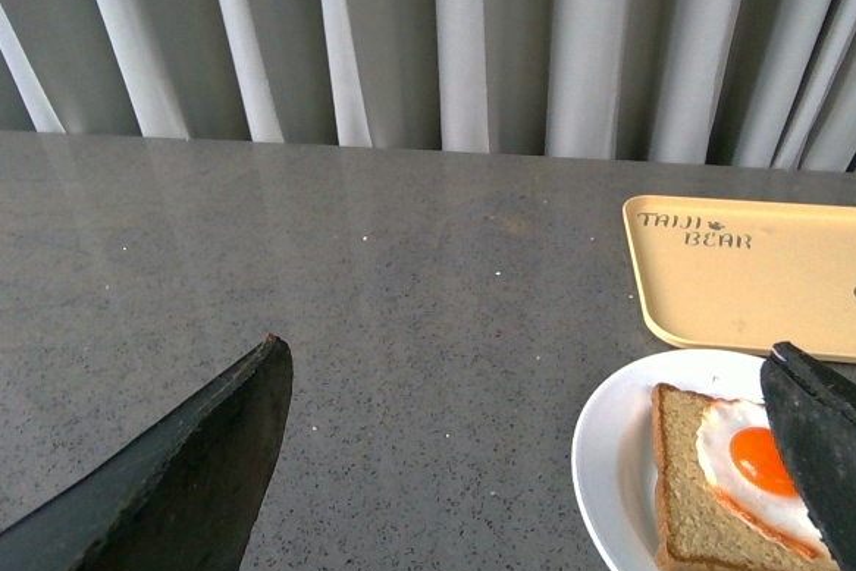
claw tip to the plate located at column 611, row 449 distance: 27 cm
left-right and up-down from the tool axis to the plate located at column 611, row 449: right by 7 cm, down by 21 cm
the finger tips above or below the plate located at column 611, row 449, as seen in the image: above
